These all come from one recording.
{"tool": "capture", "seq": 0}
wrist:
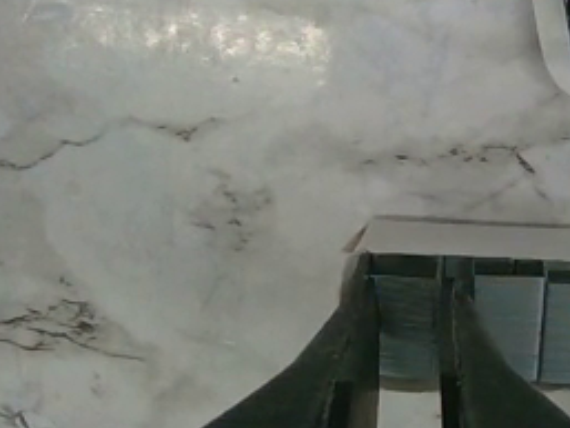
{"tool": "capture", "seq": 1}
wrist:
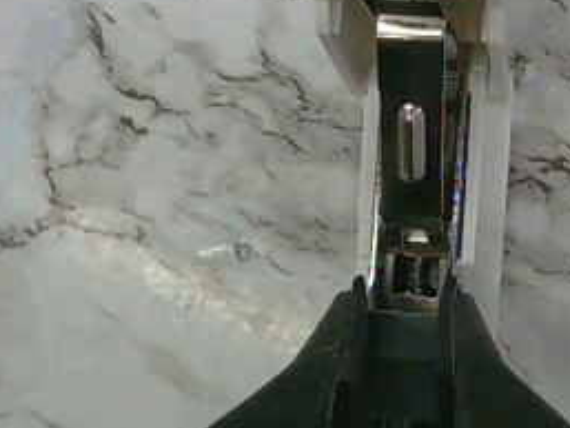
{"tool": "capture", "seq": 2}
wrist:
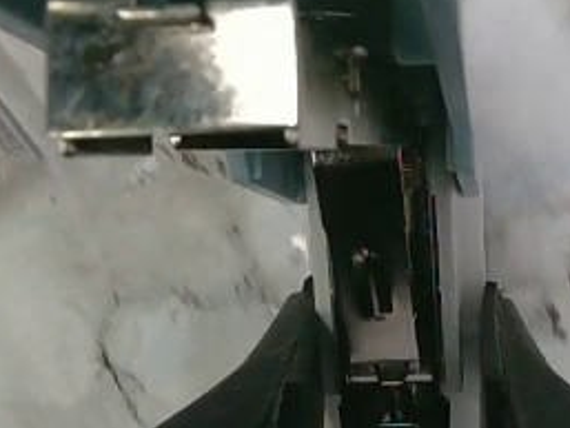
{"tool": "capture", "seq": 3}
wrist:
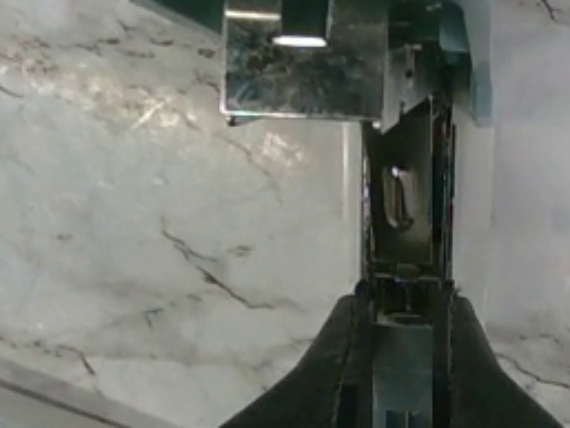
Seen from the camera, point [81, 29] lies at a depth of 19 cm.
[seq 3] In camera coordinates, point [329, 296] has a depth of 19 cm.
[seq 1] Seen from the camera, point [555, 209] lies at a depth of 17 cm.
